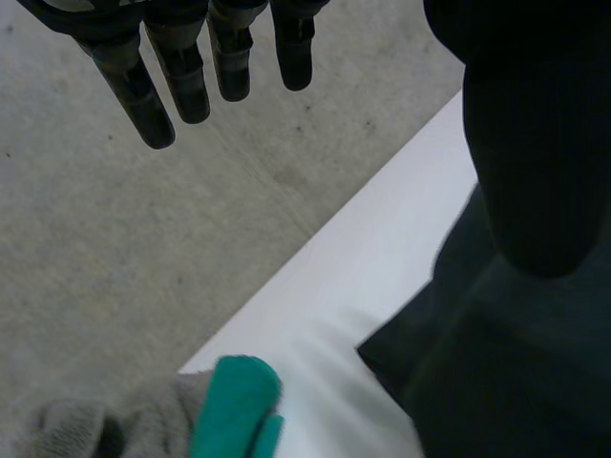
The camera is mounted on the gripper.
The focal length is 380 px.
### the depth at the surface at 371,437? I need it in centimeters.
23.5 cm.

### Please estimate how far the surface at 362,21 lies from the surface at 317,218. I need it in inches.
14.2 in.

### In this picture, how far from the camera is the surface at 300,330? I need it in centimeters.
40.5 cm.

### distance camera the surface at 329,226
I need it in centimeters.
62.8 cm.

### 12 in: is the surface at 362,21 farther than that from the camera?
Yes.

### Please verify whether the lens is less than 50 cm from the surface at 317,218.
No.

